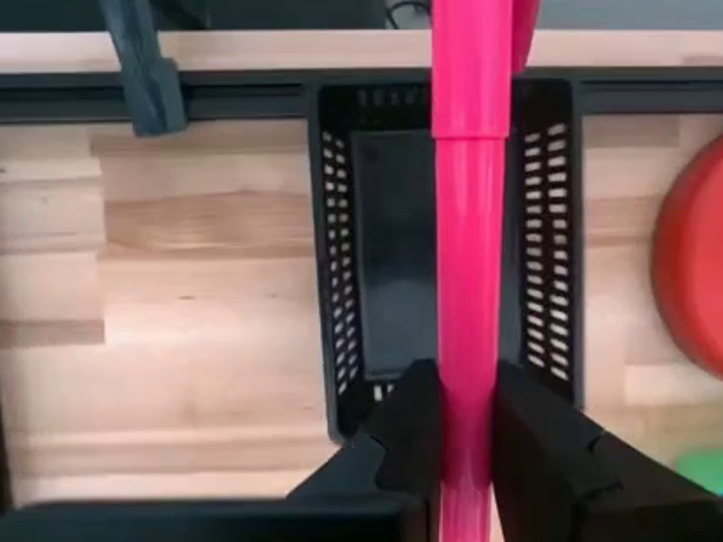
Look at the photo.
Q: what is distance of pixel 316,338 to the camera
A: Looks like 29.6 cm.
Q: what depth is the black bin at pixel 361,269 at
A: Close to 28.9 cm.
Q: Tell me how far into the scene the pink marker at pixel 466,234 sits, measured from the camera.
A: Around 8.2 cm.
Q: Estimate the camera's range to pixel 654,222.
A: It's 28.5 cm away.
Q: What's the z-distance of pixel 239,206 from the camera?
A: The depth is 29.2 cm.
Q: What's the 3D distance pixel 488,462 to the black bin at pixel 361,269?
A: ~20.1 cm
